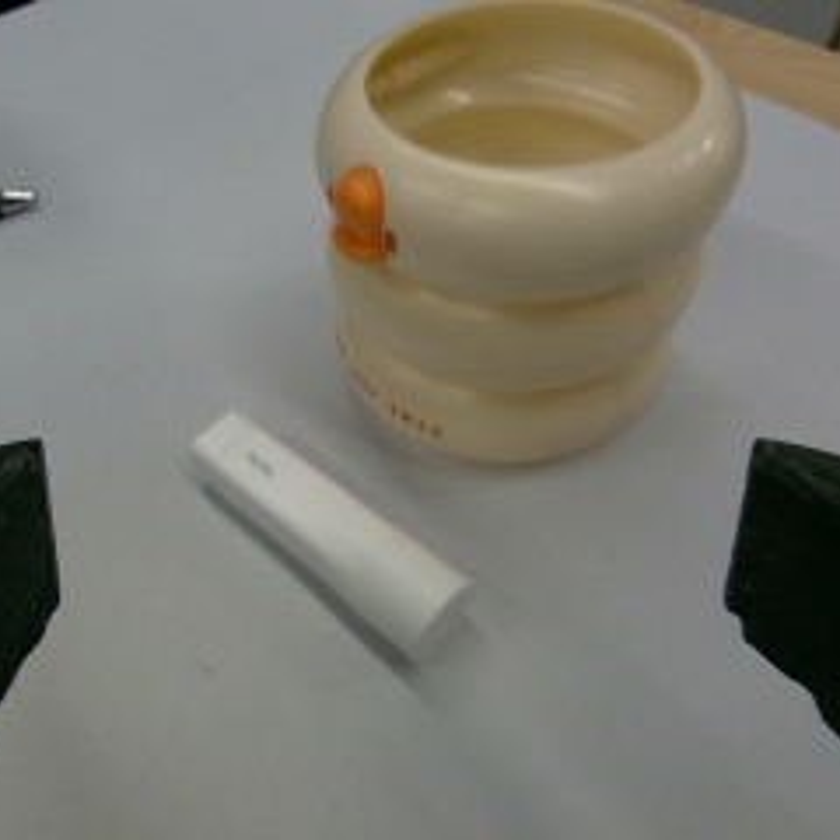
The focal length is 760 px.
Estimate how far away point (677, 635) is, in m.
0.19
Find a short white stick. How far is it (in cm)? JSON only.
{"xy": [330, 533], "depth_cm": 19.8}
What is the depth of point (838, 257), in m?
0.27
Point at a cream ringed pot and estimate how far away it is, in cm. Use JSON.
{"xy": [523, 229], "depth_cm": 16.2}
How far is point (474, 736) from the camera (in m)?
0.18
